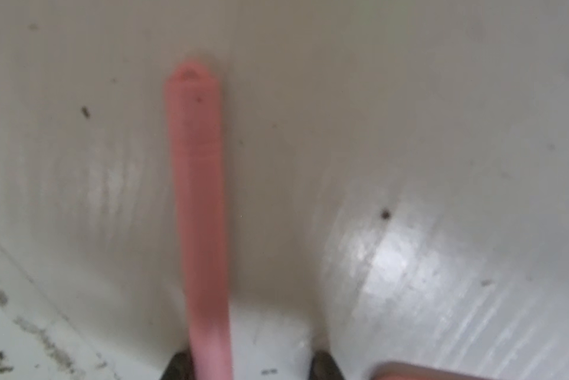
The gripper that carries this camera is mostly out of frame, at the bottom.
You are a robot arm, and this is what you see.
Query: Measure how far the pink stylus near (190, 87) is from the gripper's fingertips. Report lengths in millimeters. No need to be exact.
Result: 67
